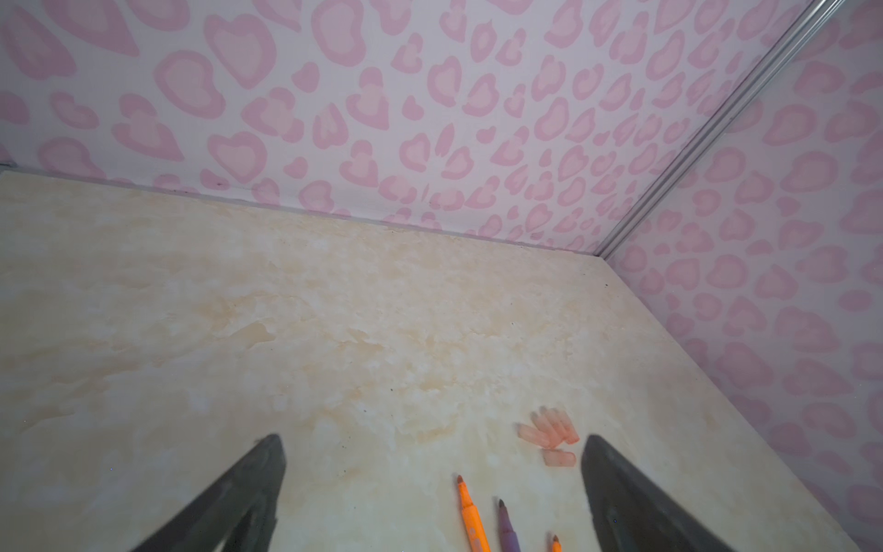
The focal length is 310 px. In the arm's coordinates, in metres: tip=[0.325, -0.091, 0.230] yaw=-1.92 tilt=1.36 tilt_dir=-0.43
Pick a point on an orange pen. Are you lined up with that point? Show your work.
Orange pen: pixel (473, 527)
Going straight down, the gripper lands: below the picture
Gap right in the picture ≈ 0.129 m
Gap up in the picture ≈ 0.040 m
Picture right, in the arm's axes = (cos(yaw), sin(yaw)) = (cos(-1.92), sin(-1.92)) = (-0.342, -0.940)
Picture up, in the arm's axes = (-sin(yaw), cos(yaw)) = (0.940, -0.342)
Move = gap right × picture right + gap up × picture up = 0.129 × (-0.342, -0.940) + 0.040 × (0.940, -0.342) = (-0.007, -0.135) m
Goal = tip + move = (0.325, -0.091) + (-0.007, -0.135) = (0.318, -0.226) m
Length of the move = √((-0.007)² + (-0.135)²) = 0.135 m
Lined up (within 0.02 m)? 0.135 ≥ 0.02, so no
